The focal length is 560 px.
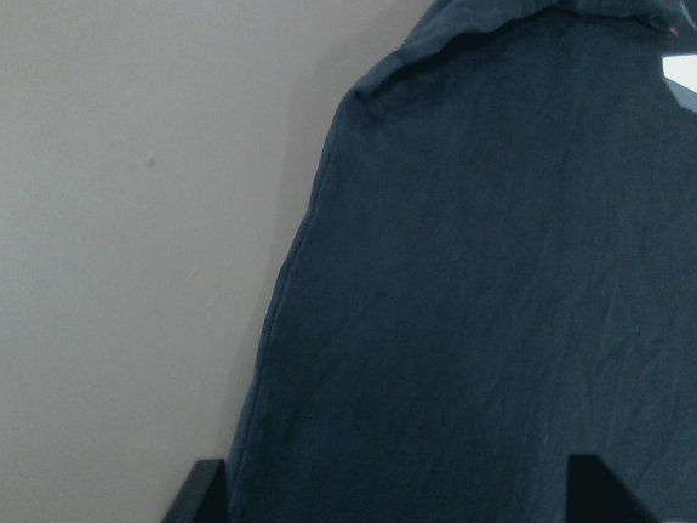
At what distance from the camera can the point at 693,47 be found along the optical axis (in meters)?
0.361

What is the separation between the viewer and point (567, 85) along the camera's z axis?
0.318 meters

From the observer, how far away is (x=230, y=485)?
0.225 m

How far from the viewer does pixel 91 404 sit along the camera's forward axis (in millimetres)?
215

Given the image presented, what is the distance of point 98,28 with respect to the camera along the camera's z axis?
0.773 ft

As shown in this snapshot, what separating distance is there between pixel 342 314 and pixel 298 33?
135 mm

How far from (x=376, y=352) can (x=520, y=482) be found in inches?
3.89

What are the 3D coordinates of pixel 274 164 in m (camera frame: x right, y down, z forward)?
(-0.033, -0.044, 0.254)

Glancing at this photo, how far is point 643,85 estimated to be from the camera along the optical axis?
1.115ft

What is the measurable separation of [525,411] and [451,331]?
56 mm

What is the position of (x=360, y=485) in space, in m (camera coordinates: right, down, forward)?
(0.005, 0.098, 0.245)

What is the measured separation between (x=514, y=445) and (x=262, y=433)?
126mm

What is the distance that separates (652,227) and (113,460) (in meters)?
0.307

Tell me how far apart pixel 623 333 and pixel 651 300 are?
0.029m

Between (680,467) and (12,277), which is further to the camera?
(680,467)

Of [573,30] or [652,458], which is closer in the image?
[652,458]

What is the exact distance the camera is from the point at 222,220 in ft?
0.795

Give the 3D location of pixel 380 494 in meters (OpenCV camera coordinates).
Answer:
(0.014, 0.103, 0.248)

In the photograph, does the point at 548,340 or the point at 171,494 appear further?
the point at 548,340

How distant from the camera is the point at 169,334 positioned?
8.97 inches

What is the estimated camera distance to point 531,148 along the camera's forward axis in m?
0.302

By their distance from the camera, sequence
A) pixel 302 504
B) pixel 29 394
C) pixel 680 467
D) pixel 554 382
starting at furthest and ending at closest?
1. pixel 680 467
2. pixel 554 382
3. pixel 302 504
4. pixel 29 394

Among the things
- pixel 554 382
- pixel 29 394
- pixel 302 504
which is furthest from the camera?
pixel 554 382
